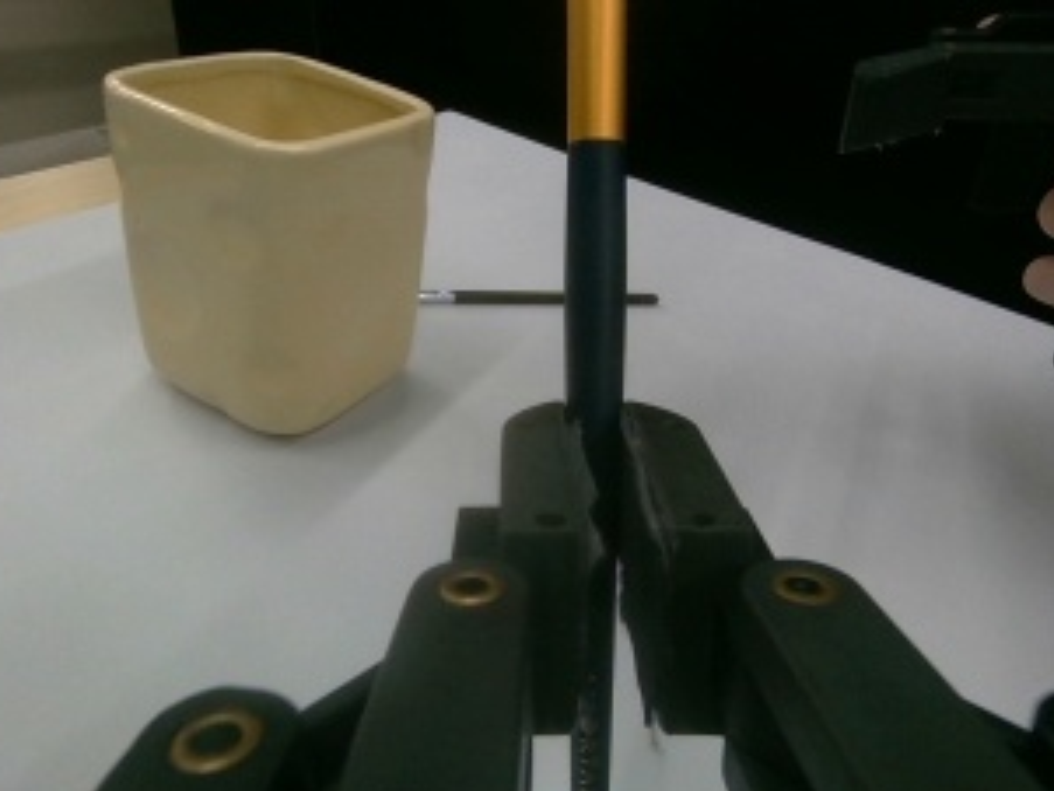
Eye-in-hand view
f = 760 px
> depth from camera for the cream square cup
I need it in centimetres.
20.5 cm.
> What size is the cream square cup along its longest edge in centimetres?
13.6 cm.
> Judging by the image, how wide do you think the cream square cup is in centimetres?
9.6 cm.
